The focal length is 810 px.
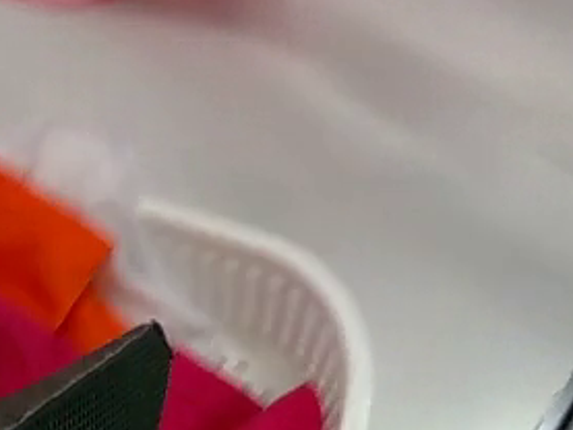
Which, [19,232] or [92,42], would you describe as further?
[92,42]

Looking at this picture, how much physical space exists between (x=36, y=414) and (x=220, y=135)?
414 millimetres

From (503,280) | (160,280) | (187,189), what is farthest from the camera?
(187,189)

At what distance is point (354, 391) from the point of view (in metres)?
0.332

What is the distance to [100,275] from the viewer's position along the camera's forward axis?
36.2cm

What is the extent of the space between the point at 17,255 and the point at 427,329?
0.212 metres

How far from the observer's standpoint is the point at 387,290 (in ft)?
1.480

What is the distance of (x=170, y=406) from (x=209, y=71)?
0.259 m

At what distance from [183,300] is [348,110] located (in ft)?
0.622

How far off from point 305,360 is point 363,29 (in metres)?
0.266

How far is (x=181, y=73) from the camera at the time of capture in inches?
21.18

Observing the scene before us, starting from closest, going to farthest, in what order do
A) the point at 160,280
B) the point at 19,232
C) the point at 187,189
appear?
1. the point at 19,232
2. the point at 160,280
3. the point at 187,189

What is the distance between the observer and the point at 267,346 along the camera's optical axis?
386 millimetres

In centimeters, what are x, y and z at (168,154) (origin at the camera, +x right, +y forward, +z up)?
(-6.9, 50.7, 3.6)

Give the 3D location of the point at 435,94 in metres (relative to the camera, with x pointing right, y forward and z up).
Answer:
(0.097, 0.521, 0.079)

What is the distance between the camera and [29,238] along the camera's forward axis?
34.5 cm

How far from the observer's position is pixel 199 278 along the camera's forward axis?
0.387m

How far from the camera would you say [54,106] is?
529 mm

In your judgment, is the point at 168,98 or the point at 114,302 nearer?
the point at 114,302

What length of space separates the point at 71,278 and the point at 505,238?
245 mm

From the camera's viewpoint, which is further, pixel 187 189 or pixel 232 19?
pixel 232 19

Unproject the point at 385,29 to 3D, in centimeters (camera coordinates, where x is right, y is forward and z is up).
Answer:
(6.8, 55.1, 12.6)

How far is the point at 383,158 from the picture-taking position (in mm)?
497
